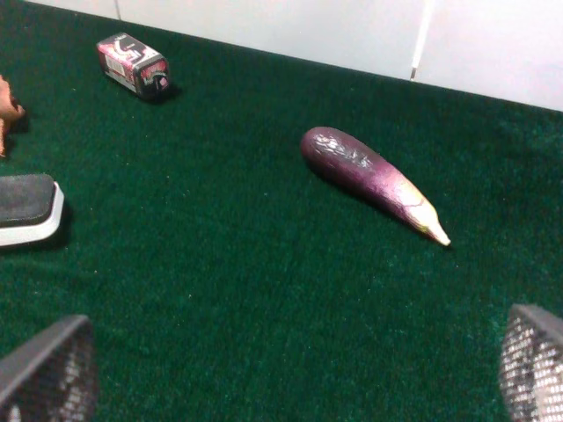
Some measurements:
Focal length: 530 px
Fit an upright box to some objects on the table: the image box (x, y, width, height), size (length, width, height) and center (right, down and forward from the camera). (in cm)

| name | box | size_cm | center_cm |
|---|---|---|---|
| purple eggplant | [301, 127, 149, 119] | [16.5, 3.3, 4.2] | [8.7, -2.4, 50.6] |

